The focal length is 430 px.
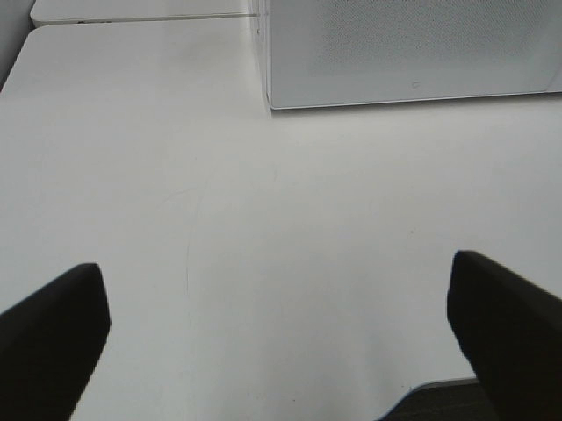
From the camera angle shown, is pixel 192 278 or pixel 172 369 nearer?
pixel 172 369

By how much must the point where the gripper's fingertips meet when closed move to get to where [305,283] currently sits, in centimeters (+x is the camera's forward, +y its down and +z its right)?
(27.4, 5.3, 2.4)

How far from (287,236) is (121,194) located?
0.183 metres

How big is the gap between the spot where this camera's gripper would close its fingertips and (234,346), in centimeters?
25.9

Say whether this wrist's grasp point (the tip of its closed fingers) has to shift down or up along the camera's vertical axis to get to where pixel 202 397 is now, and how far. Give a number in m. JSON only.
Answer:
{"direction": "down", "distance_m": 0.126}

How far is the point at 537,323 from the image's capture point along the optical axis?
8.5cm

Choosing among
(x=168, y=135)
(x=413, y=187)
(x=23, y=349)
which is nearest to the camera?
(x=23, y=349)

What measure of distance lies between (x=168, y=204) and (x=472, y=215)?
313 millimetres

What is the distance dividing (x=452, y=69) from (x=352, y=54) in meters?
0.125

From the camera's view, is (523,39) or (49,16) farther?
(49,16)

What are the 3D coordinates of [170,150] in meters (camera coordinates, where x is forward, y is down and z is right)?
(0.502, -0.047, -0.126)

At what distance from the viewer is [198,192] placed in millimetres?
462

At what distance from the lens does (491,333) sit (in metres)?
0.102

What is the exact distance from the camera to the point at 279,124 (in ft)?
1.739

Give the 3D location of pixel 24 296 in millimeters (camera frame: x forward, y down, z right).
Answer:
(386, 92, -225)

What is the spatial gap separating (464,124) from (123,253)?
41.6cm

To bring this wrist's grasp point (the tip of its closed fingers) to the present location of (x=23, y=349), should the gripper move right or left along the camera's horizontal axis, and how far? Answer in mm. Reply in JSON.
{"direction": "left", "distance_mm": 49}

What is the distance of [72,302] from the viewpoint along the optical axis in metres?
0.102

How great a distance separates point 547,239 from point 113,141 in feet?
1.557

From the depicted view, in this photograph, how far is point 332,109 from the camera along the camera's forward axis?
549mm

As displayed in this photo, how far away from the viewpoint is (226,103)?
55.7cm

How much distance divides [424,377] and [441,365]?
1.8cm

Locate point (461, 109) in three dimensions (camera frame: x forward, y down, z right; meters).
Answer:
(0.547, -0.103, 0.228)

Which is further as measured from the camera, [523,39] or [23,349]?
[523,39]

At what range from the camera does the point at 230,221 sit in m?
0.439

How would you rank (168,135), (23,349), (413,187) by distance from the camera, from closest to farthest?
(23,349) < (413,187) < (168,135)

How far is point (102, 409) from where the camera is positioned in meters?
0.328
